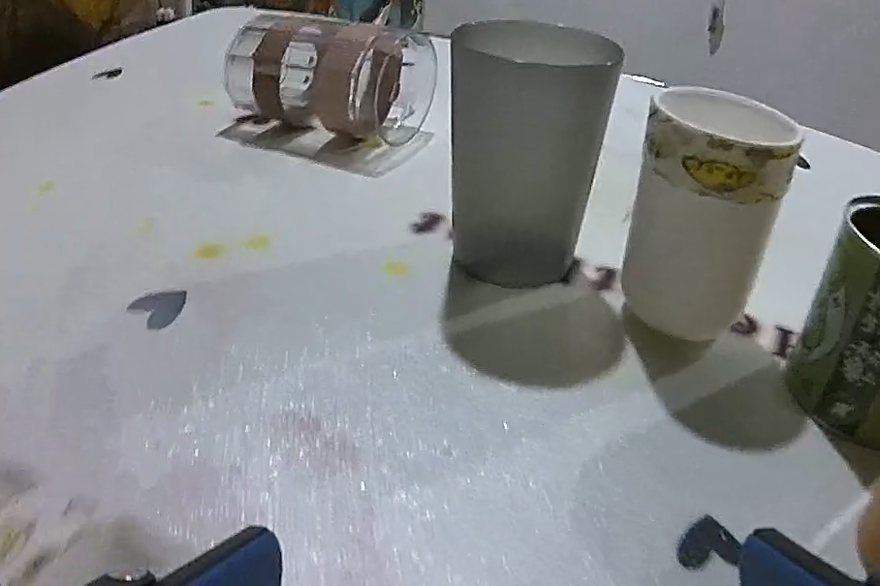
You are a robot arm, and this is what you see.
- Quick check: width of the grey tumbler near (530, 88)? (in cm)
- ~6.5 cm
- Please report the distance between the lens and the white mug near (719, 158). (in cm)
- ~25.4 cm
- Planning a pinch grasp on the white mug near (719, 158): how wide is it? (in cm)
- ~5.7 cm
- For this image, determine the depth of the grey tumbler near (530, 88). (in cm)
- ~27.4 cm
